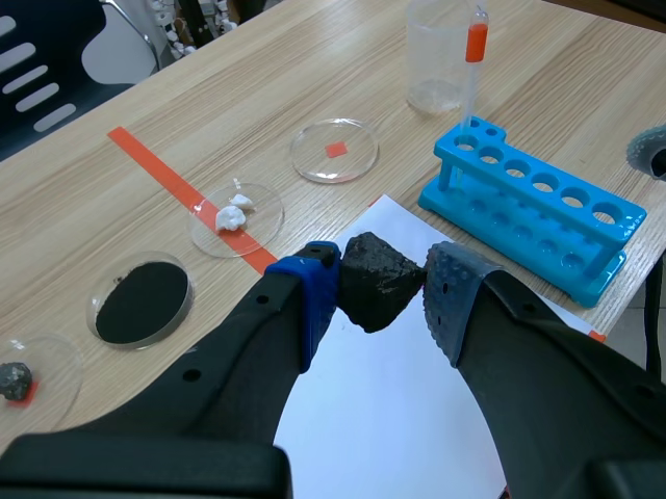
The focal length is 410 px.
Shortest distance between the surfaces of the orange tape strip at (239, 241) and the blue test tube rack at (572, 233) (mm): 137 millimeters
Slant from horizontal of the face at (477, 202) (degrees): 3 deg
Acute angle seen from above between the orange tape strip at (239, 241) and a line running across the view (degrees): 45 deg
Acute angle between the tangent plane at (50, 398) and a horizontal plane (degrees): 1 deg
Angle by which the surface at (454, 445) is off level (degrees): 1 deg
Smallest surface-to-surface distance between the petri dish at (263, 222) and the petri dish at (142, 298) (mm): 22 millimeters
